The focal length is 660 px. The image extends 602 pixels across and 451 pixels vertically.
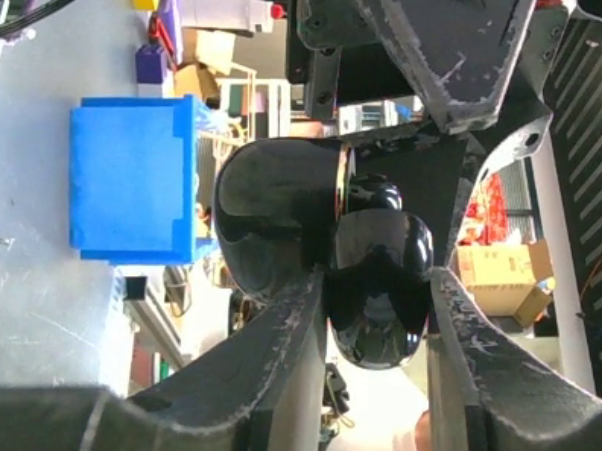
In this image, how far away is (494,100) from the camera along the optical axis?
124 millimetres

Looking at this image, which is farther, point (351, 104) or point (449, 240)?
point (351, 104)

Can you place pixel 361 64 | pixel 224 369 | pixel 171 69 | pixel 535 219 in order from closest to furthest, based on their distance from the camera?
pixel 224 369, pixel 361 64, pixel 171 69, pixel 535 219

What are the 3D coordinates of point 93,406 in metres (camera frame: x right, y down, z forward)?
(-0.011, 0.010, 0.037)

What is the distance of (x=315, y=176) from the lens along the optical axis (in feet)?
0.44

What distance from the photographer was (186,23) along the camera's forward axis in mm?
1058

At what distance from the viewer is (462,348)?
0.306 ft

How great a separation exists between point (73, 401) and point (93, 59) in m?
0.70

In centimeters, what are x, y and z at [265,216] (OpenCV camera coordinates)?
(-0.7, -0.2, 13.6)

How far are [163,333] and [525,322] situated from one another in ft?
11.82

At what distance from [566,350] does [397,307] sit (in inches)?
165.91

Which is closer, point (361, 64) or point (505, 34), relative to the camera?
point (505, 34)

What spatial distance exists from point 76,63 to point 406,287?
58.4 centimetres

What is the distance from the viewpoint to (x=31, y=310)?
1.780 feet

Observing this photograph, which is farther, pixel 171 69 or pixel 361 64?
pixel 171 69

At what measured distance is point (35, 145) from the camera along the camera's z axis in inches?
21.49

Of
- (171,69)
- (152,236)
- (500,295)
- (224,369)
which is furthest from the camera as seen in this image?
(500,295)

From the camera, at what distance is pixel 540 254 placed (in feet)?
12.88

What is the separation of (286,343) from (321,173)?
0.05 meters

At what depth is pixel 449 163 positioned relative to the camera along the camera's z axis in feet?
0.70

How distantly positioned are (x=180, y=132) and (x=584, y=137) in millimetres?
3964

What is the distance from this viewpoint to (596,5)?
9.42 inches

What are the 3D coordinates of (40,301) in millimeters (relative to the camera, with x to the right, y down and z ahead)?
(-208, 61, 560)
